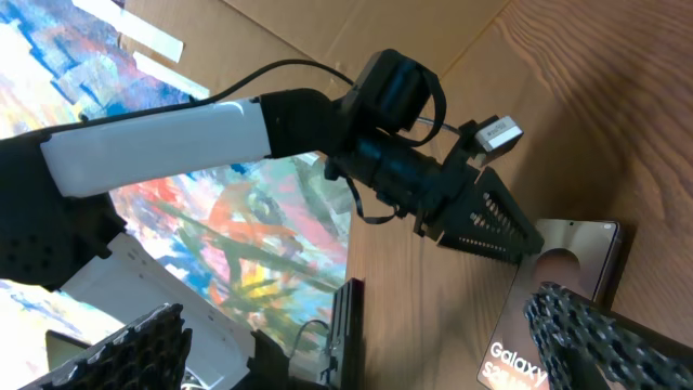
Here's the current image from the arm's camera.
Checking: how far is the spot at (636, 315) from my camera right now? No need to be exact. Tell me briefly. From the viewpoint of this photo, the spot at (636, 315) is 0.24 meters away.
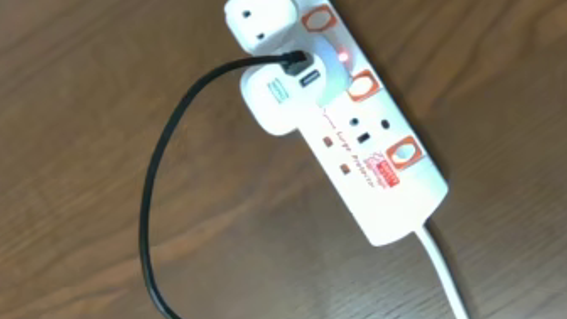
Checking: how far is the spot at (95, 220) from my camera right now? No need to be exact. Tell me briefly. From the viewpoint of this photo, the spot at (95, 220) is 0.46 meters away.
